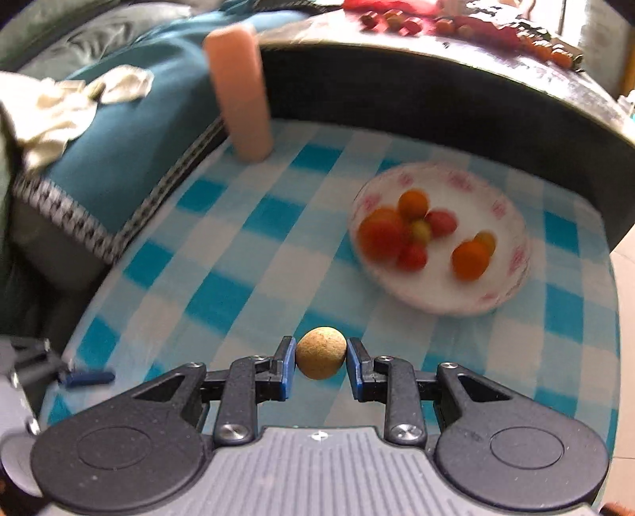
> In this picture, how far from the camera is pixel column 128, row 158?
Pixel column 128, row 158 has a depth from the camera of 0.268 m.
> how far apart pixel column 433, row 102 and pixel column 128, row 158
A string stretched from pixel column 433, row 102 to pixel column 128, row 158 would measure 0.371 m.
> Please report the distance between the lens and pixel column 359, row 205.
The distance between the lens and pixel column 359, row 205 is 0.282 m.
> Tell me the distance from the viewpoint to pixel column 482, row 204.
Pixel column 482, row 204 is at a depth of 0.286 m.
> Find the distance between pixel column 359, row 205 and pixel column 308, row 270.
The segment joining pixel column 359, row 205 and pixel column 308, row 270 has a length of 0.081 m.
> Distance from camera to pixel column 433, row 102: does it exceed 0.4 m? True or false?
false
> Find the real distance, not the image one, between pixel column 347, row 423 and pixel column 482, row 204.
A straight line from pixel column 347, row 423 to pixel column 482, row 204 would be 0.263 m long.
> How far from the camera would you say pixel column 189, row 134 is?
The distance from the camera to pixel column 189, row 134 comes out to 0.343 m.
